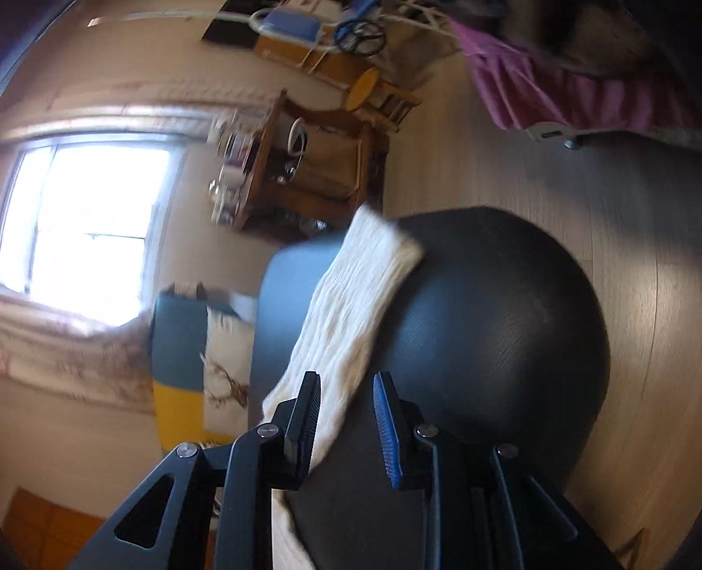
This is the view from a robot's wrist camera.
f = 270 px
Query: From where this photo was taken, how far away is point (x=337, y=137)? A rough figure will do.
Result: 92 centimetres
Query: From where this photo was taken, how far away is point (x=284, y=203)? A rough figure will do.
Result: 91 centimetres
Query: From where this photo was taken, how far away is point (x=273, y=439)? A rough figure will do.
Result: 7 centimetres
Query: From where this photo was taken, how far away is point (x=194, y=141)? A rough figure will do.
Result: 111 centimetres
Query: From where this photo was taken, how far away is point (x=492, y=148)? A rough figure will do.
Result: 65 centimetres
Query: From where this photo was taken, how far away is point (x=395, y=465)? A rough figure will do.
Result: 7 centimetres
